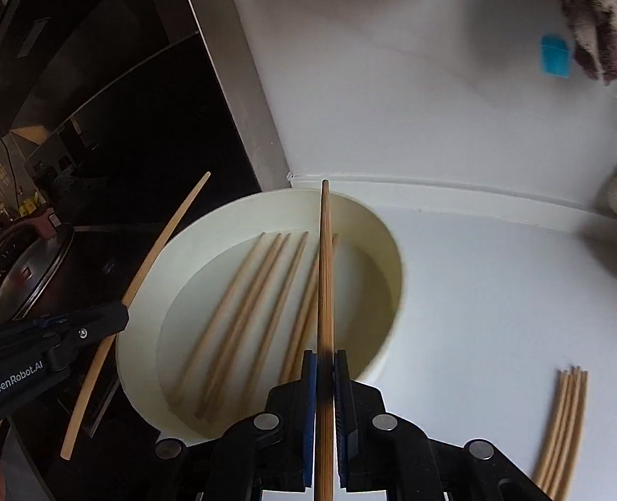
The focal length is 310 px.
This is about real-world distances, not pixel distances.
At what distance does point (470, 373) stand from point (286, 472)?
23.5 centimetres

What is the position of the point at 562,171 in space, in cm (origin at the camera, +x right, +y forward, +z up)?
(30.8, 27.7, 11.0)

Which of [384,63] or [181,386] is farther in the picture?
[384,63]

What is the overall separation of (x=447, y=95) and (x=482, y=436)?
1.127 feet

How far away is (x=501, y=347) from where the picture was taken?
0.237m

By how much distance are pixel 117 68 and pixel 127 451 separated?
482 millimetres

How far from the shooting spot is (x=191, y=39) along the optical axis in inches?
10.31

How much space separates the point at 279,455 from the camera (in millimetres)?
64

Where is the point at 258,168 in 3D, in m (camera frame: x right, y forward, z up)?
(-0.064, 0.388, 0.107)

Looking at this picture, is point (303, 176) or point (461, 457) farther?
point (303, 176)

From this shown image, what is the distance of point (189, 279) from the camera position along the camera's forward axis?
1.224 ft

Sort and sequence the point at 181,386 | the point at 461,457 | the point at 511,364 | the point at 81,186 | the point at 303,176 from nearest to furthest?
the point at 461,457 → the point at 511,364 → the point at 181,386 → the point at 303,176 → the point at 81,186

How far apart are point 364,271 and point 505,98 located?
0.839 feet

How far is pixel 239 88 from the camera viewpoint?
0.328 metres

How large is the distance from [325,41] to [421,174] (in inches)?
8.23

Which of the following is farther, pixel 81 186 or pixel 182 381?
pixel 81 186

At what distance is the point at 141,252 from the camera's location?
1.677ft

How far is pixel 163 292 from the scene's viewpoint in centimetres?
34.0

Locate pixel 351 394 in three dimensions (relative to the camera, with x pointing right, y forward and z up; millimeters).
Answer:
(13, 86, -43)

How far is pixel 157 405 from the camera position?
22.7cm

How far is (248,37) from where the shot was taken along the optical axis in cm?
32.0

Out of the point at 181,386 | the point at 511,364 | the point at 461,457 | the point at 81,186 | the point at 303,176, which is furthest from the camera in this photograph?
the point at 81,186

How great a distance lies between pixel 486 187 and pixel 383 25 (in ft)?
0.770
